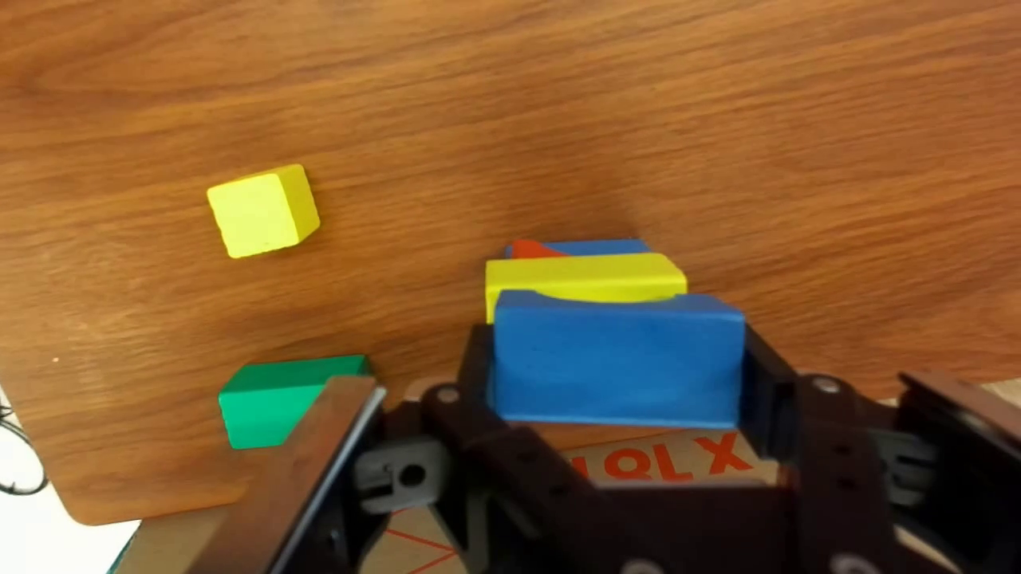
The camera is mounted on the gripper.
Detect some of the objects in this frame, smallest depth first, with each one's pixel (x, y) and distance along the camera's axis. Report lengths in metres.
1. yellow arch block: [635, 277]; 0.178 m
2. red block: [520, 249]; 0.223 m
3. yellow cube: [259, 213]; 0.227 m
4. green block: [261, 404]; 0.257 m

